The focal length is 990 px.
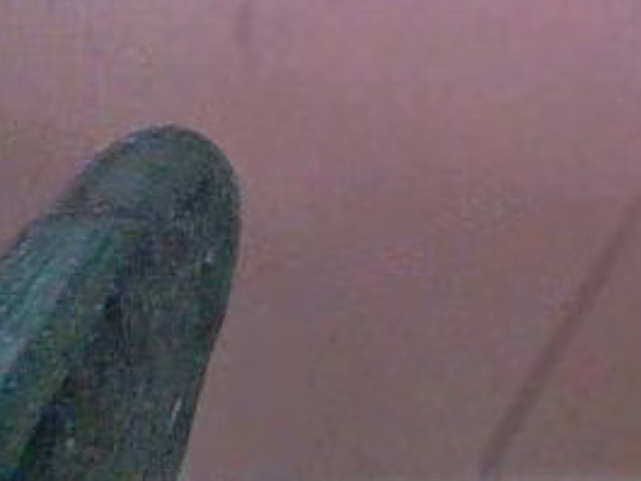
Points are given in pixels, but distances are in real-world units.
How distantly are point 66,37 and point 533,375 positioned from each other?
16.35 inches

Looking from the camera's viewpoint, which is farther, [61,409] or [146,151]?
[146,151]

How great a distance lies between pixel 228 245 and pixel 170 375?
2.0cm

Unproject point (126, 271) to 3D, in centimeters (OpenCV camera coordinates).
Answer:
(-1.4, 0.2, 7.6)

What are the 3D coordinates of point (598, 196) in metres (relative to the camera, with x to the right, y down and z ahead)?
(0.147, -0.022, 0.502)

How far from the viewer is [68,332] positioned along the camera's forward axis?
69 mm

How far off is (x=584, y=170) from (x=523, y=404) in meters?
0.287

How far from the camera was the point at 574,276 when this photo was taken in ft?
1.854

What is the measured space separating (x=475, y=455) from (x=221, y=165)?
0.734 meters

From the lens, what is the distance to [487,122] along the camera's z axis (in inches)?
17.83

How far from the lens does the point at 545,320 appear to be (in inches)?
23.98

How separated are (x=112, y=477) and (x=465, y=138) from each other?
15.75 inches

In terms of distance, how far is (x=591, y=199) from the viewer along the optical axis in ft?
1.653

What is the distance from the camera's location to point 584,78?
0.430 m

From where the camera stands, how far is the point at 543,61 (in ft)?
1.381

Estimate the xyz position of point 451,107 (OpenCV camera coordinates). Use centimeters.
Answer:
(6.0, -6.2, 44.4)

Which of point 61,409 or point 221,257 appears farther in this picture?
point 221,257

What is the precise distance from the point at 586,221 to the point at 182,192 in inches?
18.03

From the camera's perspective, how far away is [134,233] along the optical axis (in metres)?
0.079

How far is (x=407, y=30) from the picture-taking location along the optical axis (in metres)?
0.405
